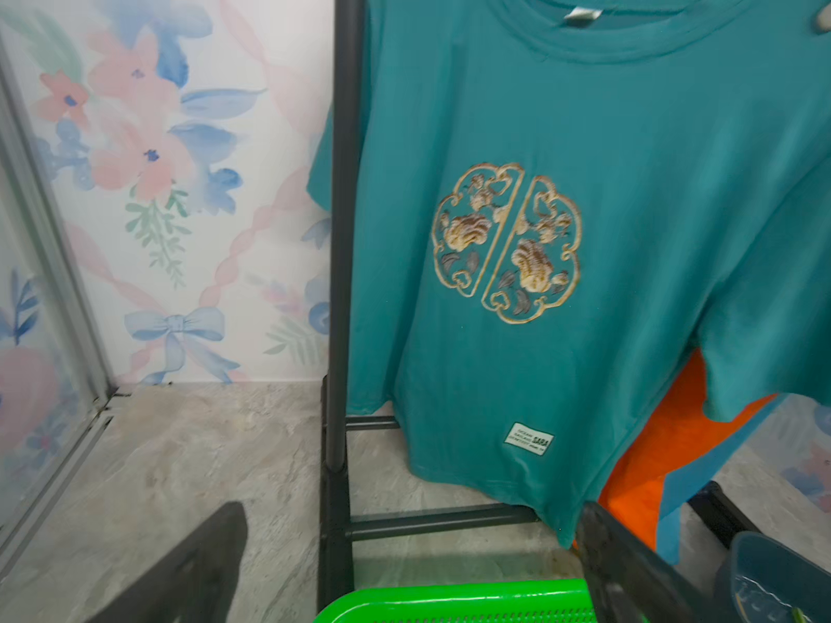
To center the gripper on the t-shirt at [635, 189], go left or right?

right

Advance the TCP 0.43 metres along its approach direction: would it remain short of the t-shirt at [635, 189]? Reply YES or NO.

NO

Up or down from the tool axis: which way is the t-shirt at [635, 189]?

up

